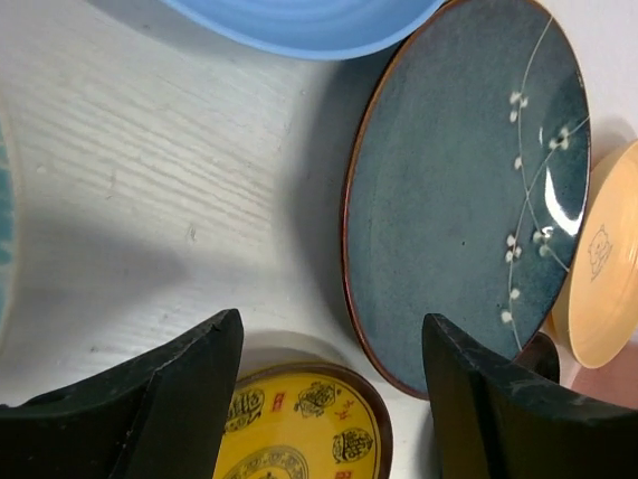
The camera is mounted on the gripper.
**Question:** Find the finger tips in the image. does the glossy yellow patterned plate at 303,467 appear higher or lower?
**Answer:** Lower.

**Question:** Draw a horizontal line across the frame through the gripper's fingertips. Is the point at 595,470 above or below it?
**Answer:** Below.

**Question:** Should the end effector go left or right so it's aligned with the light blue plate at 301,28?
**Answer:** Left.

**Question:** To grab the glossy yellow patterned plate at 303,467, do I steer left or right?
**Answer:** Left.

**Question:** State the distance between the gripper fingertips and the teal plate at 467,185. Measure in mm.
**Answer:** 145 mm.

